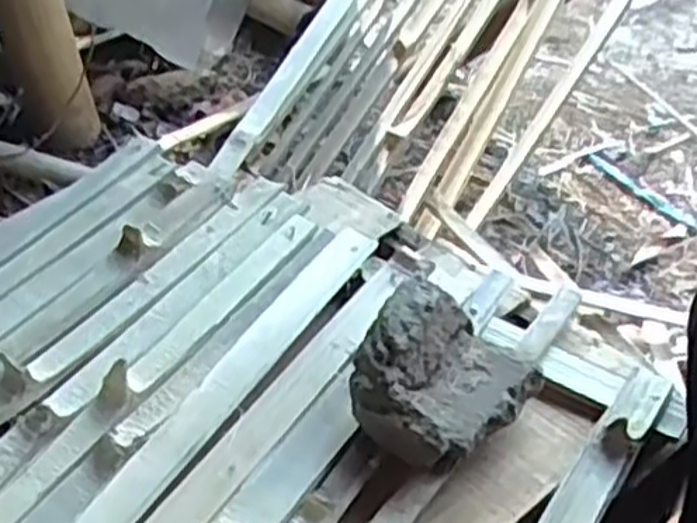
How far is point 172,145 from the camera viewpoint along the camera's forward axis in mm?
1303

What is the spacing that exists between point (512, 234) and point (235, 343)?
2.232 feet

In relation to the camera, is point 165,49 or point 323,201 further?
point 165,49

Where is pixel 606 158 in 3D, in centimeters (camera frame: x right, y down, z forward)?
(36.7, -14.7, 135.3)

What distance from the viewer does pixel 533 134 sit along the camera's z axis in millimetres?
1047

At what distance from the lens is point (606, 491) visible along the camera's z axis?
20.54 inches

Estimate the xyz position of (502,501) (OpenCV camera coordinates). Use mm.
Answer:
(89, 138, 546)

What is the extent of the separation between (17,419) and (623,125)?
1.081 meters

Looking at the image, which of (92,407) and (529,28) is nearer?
(92,407)

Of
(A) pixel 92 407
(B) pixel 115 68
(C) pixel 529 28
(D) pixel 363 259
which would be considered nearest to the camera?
(A) pixel 92 407

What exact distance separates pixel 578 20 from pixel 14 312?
1253 mm

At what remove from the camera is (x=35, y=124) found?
4.330 ft

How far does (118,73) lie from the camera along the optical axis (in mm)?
1450

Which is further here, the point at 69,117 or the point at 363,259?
the point at 69,117

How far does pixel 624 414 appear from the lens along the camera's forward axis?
0.557 metres

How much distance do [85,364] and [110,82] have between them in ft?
2.836

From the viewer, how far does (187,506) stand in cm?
52.1

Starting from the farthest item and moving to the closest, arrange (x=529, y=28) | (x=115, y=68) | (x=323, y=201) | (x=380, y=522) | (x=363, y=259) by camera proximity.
(x=115, y=68) > (x=529, y=28) > (x=323, y=201) > (x=363, y=259) > (x=380, y=522)

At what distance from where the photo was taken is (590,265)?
117.5 cm

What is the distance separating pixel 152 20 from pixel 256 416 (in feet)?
3.419

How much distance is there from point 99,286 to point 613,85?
1078mm

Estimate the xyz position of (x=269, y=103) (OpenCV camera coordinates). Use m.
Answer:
(-0.092, -0.184, 1.093)

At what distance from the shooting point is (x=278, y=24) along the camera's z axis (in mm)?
1456
